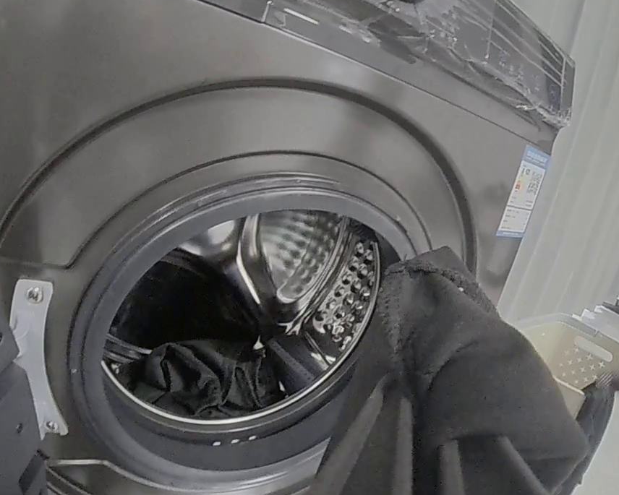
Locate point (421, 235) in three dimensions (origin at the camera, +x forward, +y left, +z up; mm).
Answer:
(351, -106, 10)

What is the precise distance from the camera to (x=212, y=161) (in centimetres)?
24.3

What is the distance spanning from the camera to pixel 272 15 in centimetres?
20.0

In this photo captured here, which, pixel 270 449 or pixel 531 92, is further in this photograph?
pixel 270 449

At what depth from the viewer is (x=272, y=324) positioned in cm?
69.2

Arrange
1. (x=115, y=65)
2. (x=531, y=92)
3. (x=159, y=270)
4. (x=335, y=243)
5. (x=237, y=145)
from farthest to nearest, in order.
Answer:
1. (x=335, y=243)
2. (x=159, y=270)
3. (x=531, y=92)
4. (x=237, y=145)
5. (x=115, y=65)

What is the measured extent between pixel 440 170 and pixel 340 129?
0.114 metres

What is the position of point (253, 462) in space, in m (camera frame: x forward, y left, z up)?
(0.389, 0.067, -0.227)

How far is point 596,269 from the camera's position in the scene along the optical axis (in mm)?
1579

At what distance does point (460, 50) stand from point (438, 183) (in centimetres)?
12.4

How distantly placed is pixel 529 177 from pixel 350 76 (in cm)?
26.7

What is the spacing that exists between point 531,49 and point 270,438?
514mm

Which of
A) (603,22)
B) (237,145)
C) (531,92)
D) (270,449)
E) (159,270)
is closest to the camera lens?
(237,145)

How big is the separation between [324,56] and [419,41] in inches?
3.03

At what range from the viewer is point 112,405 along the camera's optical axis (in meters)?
0.325

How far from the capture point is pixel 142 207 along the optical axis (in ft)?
0.772

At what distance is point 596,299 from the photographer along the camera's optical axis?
5.745ft

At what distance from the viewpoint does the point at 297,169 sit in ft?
0.884

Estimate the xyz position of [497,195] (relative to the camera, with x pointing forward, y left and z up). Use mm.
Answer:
(361, -196, 52)

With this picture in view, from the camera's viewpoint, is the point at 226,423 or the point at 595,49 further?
the point at 595,49

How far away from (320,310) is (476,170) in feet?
1.470

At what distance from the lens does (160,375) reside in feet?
1.616

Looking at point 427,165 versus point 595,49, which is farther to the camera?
point 595,49
